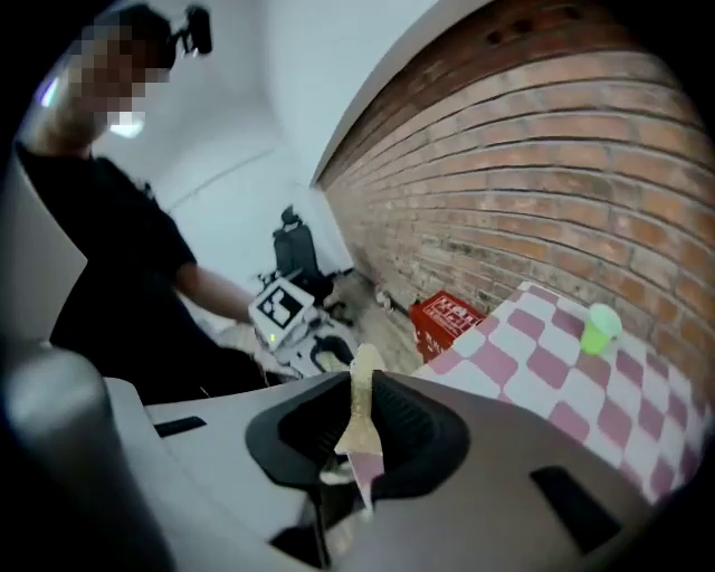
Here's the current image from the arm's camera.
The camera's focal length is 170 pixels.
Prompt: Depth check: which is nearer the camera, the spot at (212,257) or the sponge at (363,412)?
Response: the sponge at (363,412)

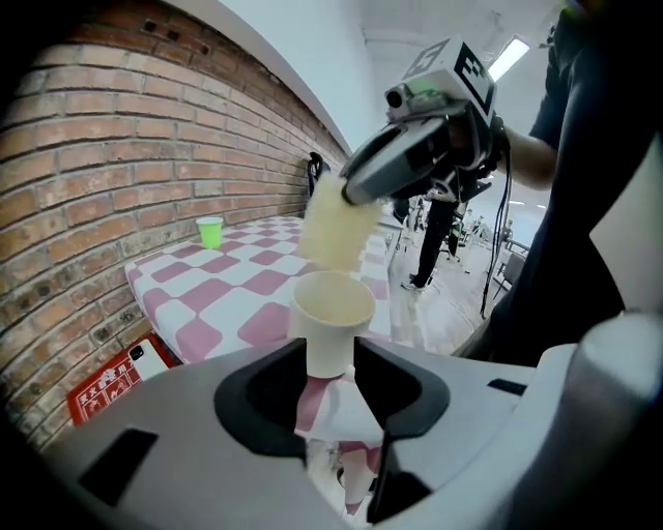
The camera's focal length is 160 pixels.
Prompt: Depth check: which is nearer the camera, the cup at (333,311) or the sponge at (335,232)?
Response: the sponge

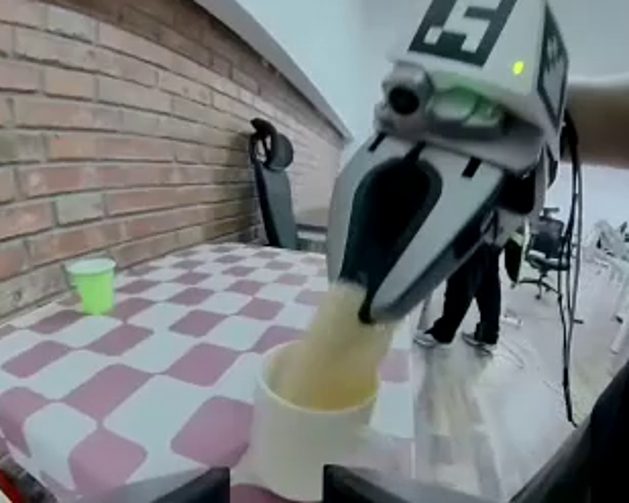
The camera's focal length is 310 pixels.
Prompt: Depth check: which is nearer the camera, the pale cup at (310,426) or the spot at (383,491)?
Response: the spot at (383,491)

